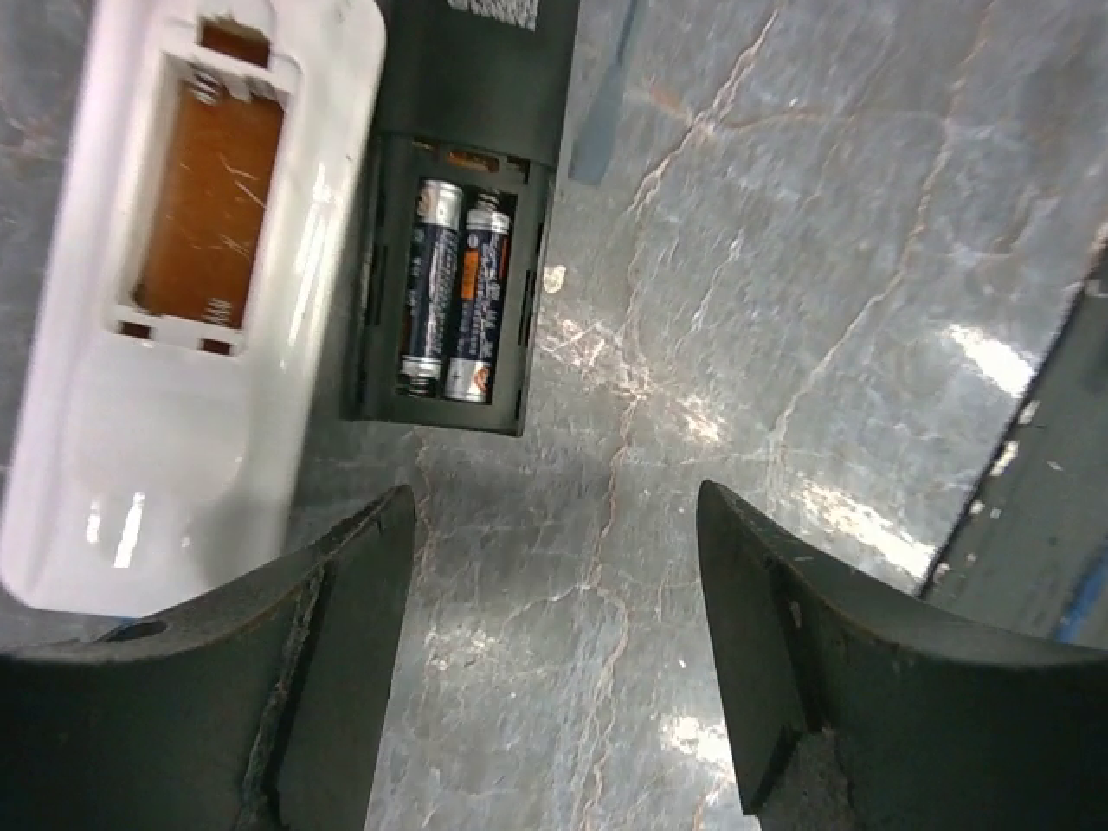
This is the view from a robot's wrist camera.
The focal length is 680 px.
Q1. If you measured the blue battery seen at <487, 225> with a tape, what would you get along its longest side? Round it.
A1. 0.05 m

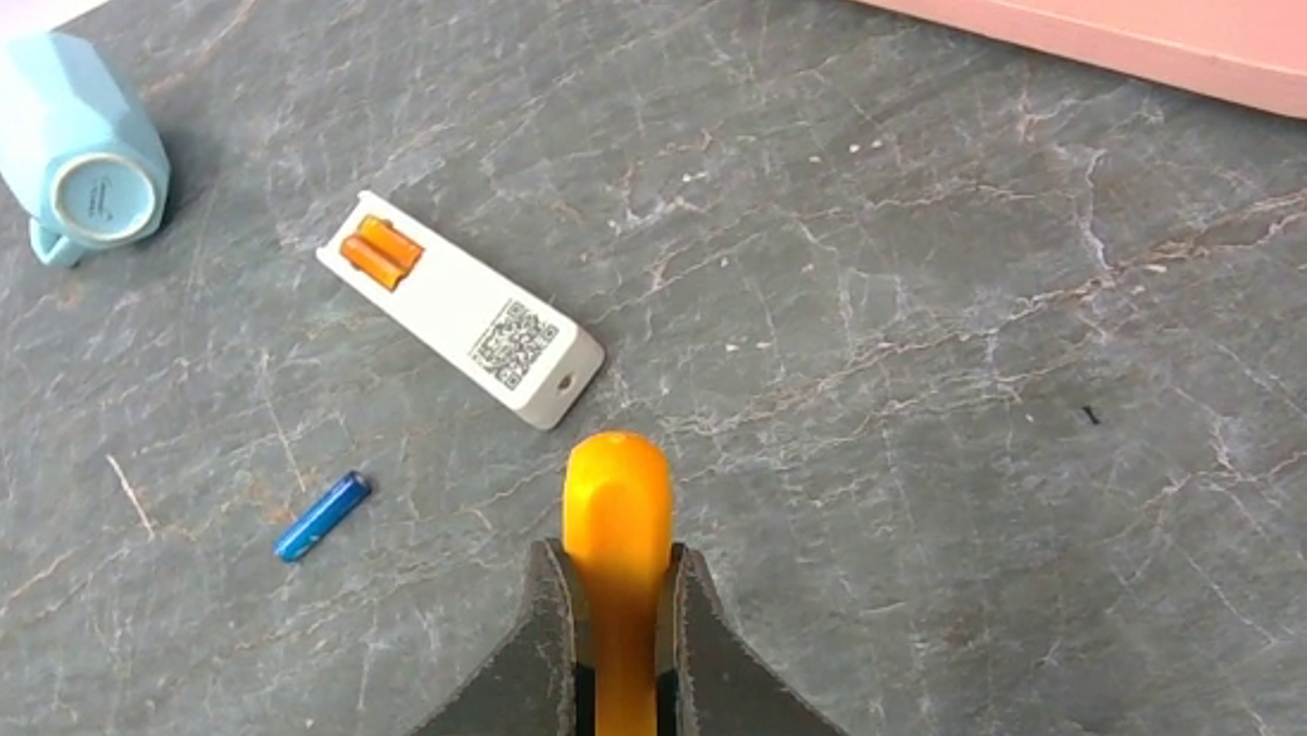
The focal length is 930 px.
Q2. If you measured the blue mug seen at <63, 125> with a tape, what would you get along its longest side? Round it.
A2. 0.12 m

